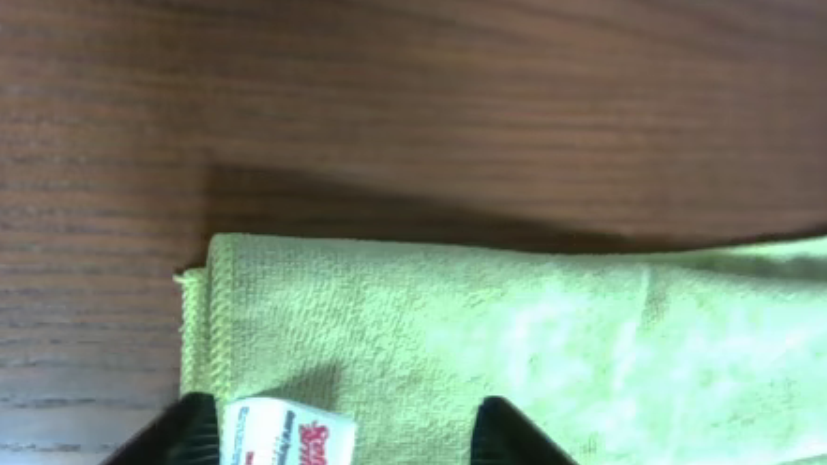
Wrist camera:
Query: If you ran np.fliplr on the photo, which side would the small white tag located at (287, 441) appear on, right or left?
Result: right
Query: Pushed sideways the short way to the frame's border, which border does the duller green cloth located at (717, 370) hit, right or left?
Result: right
